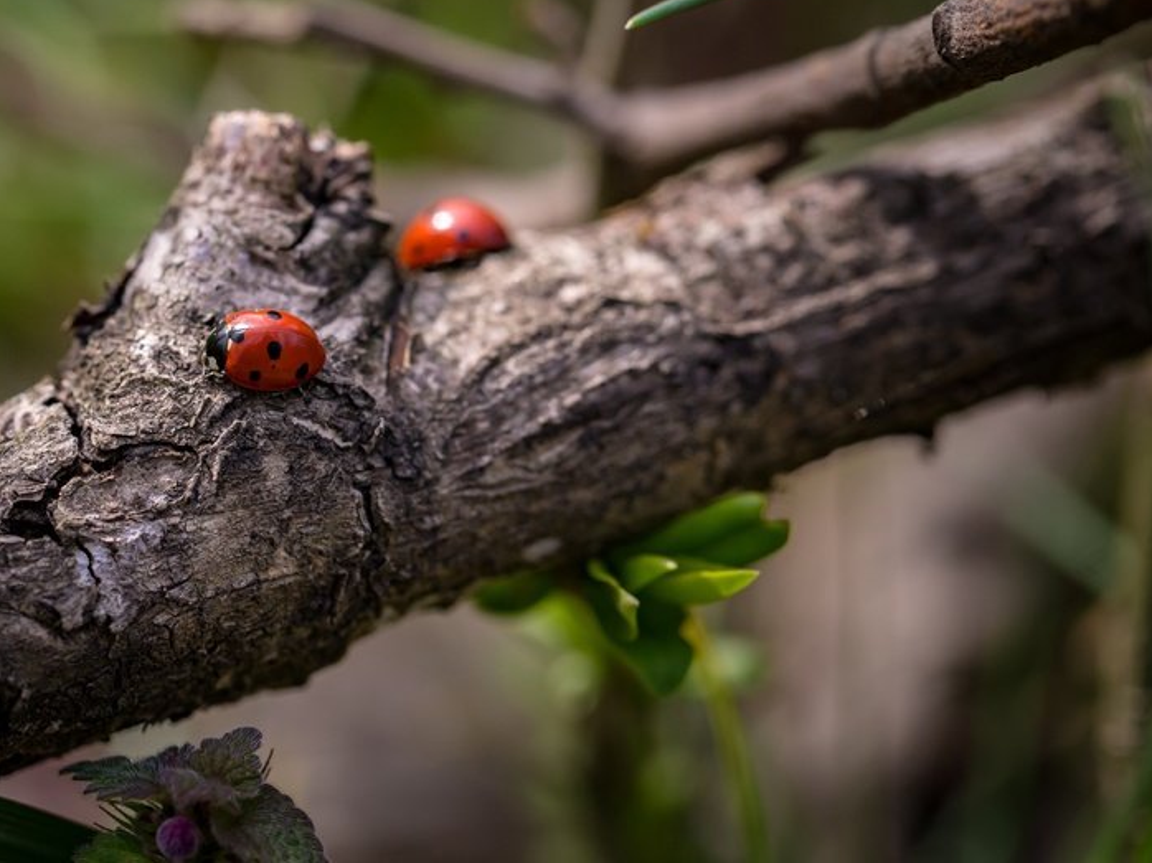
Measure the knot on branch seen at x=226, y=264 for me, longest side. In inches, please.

1.1

